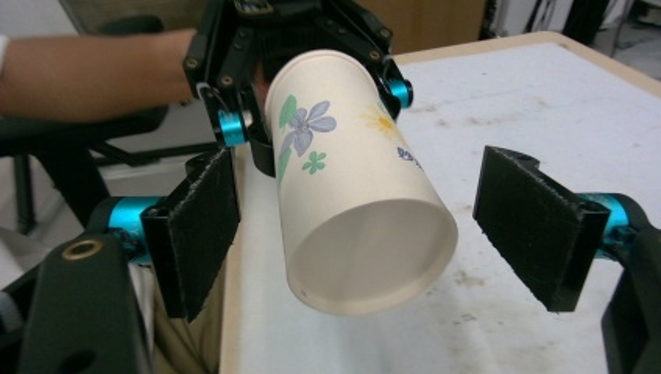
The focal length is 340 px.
I'm about to grab the white paper cup at column 370, row 226. How wide is it? Use a full sentence.

For the white paper cup at column 370, row 226, the width is 4.2 centimetres.

Could you estimate how far the white paper cup at column 370, row 226 is from the camera? Use a full sentence.

Measured from the camera, the white paper cup at column 370, row 226 is 8.6 centimetres away.

